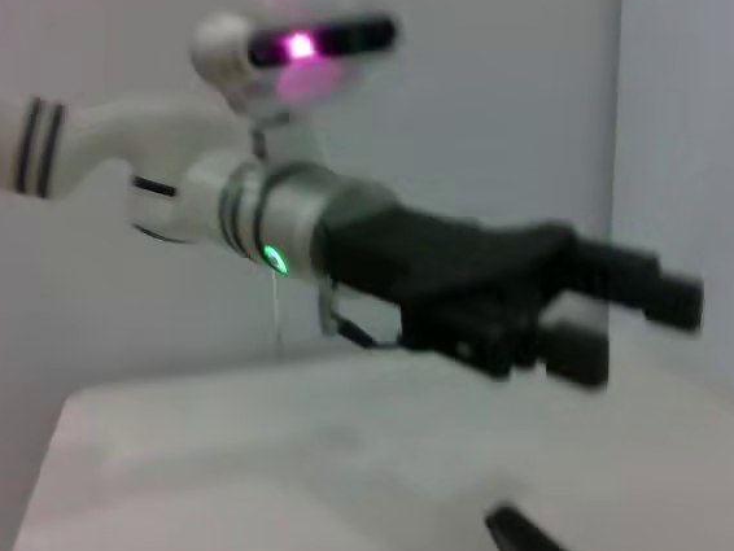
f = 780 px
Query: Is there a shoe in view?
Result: No
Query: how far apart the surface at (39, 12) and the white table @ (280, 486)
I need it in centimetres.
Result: Around 41.6 cm
